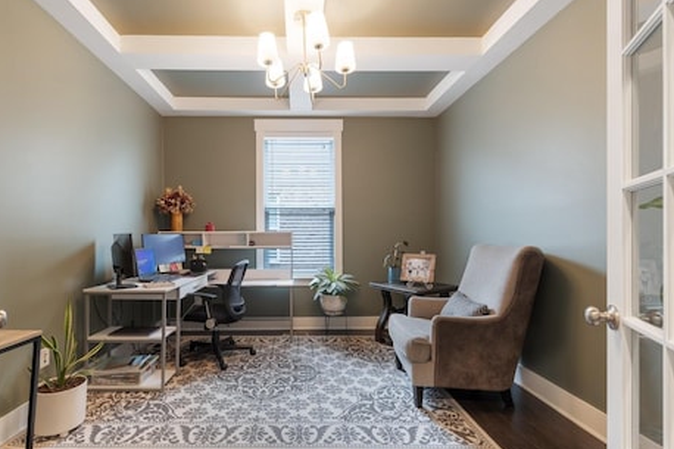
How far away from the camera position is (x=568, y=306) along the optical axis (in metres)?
2.56

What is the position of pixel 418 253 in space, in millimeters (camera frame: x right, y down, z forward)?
(826, 310, 4244)

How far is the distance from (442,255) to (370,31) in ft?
8.32

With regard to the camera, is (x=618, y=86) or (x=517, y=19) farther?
(x=517, y=19)

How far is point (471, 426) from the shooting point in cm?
235

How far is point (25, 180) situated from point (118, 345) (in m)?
1.71

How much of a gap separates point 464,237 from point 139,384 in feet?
10.2

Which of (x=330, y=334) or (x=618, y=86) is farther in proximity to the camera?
(x=330, y=334)

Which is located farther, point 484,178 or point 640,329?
point 484,178

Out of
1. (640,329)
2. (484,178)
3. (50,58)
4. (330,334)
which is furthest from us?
(330,334)

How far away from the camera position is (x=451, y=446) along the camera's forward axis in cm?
213

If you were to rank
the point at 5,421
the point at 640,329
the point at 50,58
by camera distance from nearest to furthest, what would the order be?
the point at 640,329 < the point at 5,421 < the point at 50,58

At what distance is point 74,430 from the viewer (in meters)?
2.08

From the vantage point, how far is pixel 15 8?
79.9 inches

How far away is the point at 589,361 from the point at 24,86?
139 inches

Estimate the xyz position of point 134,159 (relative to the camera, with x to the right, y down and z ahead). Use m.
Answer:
(-1.91, -0.61, 3.58)

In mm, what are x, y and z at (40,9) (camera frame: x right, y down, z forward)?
(-1776, -1283, 2242)

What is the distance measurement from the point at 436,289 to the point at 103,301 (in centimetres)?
280

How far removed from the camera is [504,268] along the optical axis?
8.98 feet

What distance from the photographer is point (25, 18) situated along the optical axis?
211 cm

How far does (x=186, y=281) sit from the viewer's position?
312cm

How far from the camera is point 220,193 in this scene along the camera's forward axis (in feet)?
14.6

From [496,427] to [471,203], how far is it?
205cm
